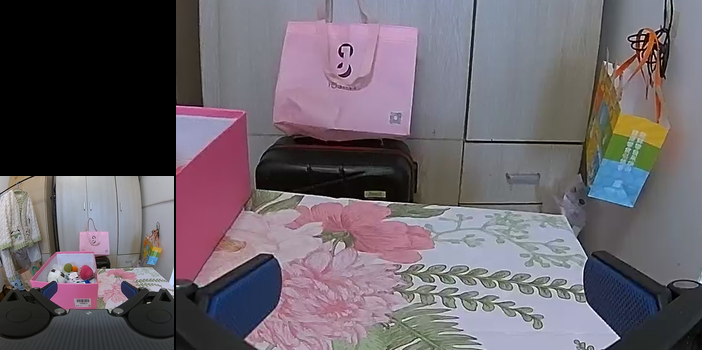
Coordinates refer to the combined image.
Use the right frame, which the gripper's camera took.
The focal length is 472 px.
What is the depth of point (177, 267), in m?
0.354
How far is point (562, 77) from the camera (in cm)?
119.7
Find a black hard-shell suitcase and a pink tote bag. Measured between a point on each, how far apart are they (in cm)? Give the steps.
Black hard-shell suitcase: at (334, 168), depth ≈ 99.5 cm
Pink tote bag: at (343, 83), depth ≈ 102.7 cm
Difference across the image ≈ 18.8 cm
Depth difference = 102.7 - 99.5 = 3.2 cm
Distance = √(difference across the image² + depth difference²) = √(18.8² + 3.2²) = 19.1 cm
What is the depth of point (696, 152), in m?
0.713
